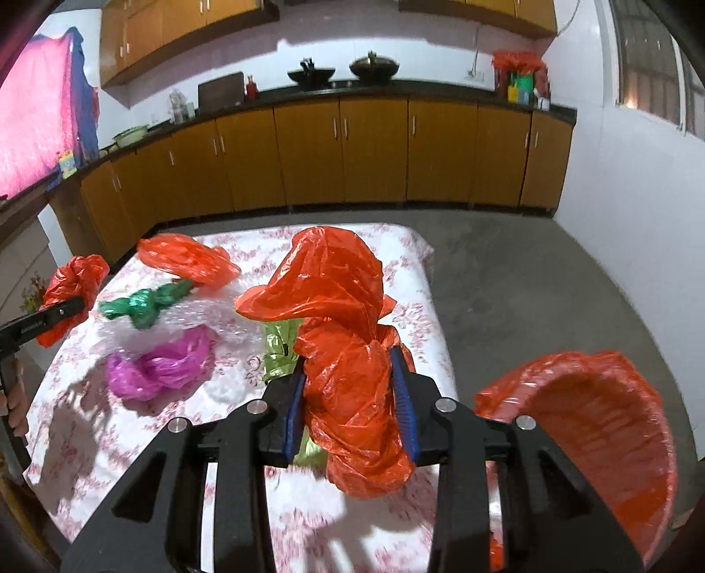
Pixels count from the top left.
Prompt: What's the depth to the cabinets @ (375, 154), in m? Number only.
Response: 1.430

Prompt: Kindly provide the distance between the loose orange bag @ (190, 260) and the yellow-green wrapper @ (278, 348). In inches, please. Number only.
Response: 4.5

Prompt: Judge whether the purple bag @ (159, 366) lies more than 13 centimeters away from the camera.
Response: yes

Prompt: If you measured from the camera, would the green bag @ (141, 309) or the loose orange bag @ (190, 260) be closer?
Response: green bag

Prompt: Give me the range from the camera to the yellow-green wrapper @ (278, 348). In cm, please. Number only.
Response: 21.4

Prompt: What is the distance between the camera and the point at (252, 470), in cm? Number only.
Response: 4.8

